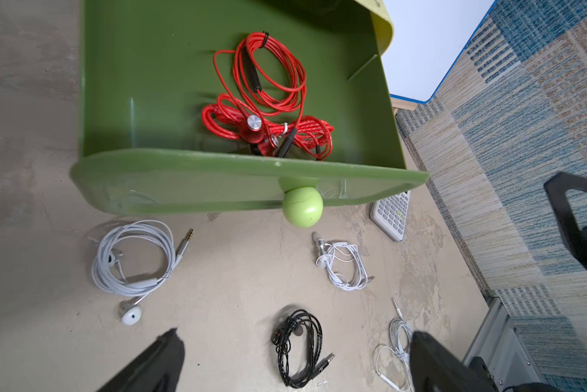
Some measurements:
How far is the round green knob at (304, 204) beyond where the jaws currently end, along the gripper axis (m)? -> roughly 0.057 m
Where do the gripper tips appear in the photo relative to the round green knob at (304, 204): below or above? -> below
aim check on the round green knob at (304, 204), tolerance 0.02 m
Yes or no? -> no
